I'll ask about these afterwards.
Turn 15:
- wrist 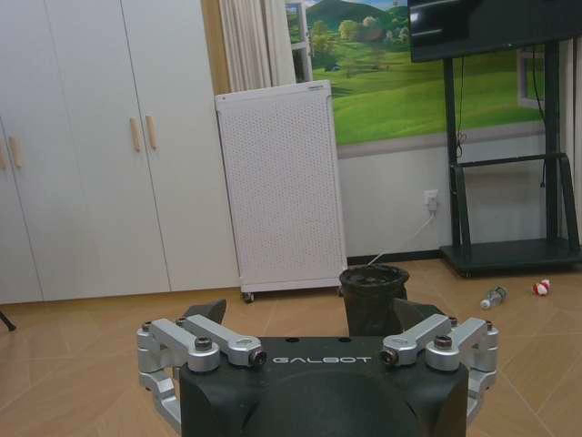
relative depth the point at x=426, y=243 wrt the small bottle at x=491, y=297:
0.76 metres
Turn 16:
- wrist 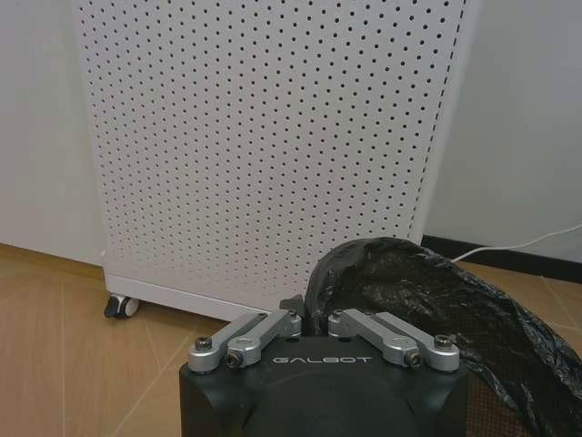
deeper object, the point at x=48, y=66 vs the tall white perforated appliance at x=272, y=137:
the point at x=48, y=66
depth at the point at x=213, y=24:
0.45 metres
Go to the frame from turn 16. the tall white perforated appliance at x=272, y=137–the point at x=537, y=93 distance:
0.72 metres
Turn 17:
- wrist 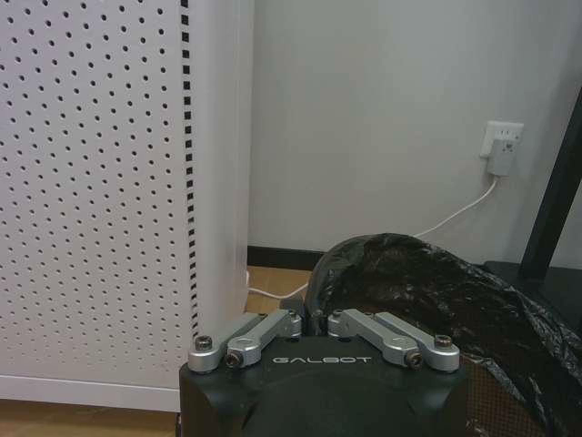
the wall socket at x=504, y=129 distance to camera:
0.82 metres
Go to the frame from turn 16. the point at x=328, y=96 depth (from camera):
0.45 metres
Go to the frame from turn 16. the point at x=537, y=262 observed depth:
0.98 metres
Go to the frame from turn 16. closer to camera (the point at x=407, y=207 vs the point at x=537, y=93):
the point at x=407, y=207
